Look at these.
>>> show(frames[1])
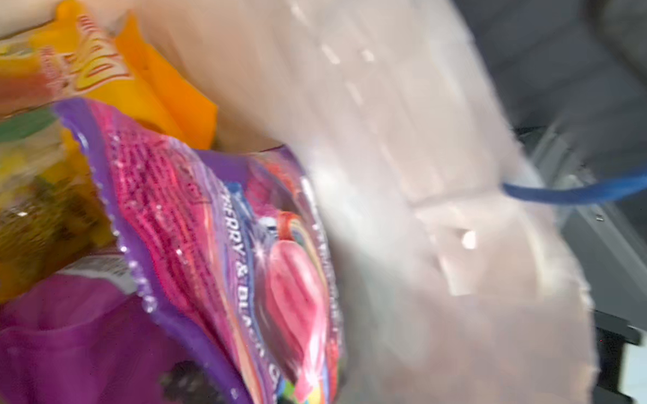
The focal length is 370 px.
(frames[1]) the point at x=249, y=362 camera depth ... 8.1 cm
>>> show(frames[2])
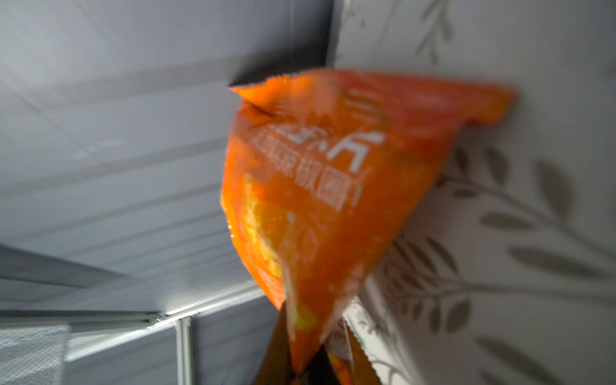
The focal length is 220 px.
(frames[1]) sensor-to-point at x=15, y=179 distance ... 13.1 cm
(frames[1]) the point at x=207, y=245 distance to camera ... 8.3 cm
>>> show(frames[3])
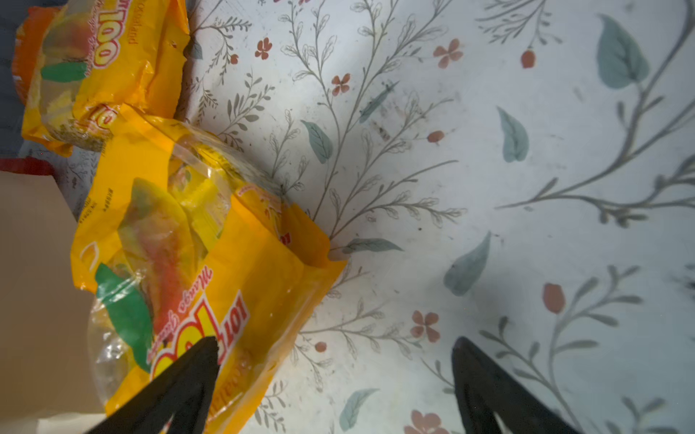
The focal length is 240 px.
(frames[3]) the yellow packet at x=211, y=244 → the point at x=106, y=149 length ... 9.5 cm
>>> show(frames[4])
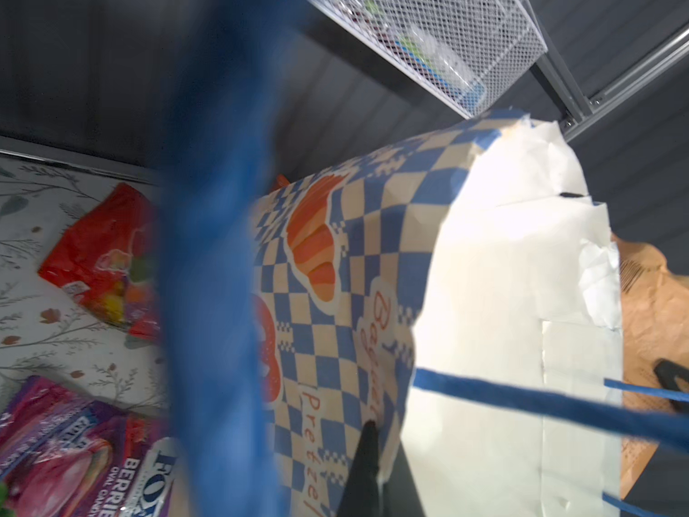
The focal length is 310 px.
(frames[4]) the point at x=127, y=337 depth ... 38.5 cm
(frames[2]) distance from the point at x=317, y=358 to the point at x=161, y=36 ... 13.4 cm
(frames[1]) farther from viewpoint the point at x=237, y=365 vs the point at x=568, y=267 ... the point at x=568, y=267
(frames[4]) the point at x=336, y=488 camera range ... 10.5 cm
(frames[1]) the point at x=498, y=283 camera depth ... 13.8 cm
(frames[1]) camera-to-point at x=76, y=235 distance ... 15.0 cm
